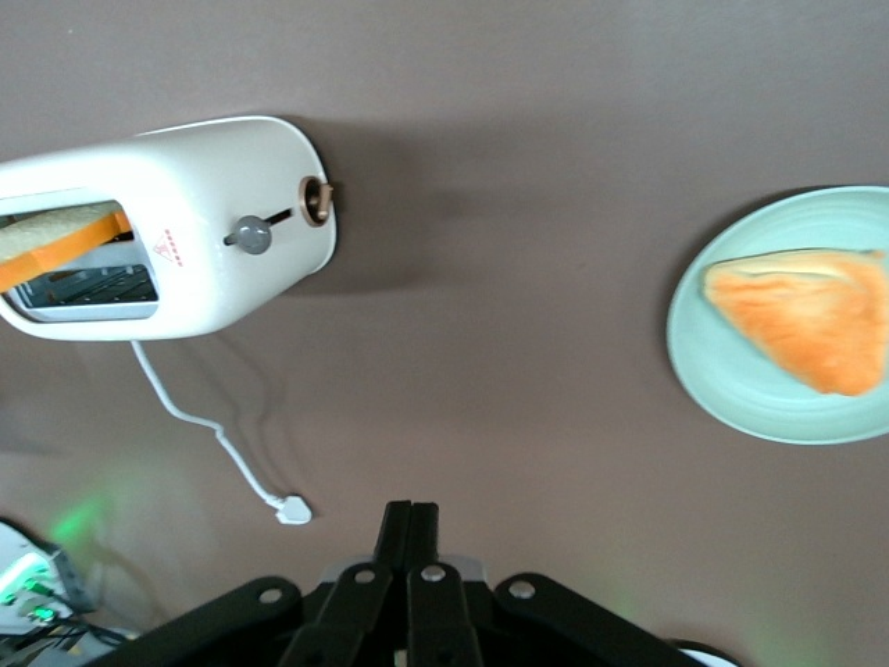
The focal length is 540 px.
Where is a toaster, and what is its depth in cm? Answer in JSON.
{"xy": [210, 209], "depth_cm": 32.1}
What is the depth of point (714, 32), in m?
0.335
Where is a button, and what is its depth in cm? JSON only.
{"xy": [252, 234], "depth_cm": 32.5}
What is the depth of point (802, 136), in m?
0.347
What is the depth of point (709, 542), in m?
0.508
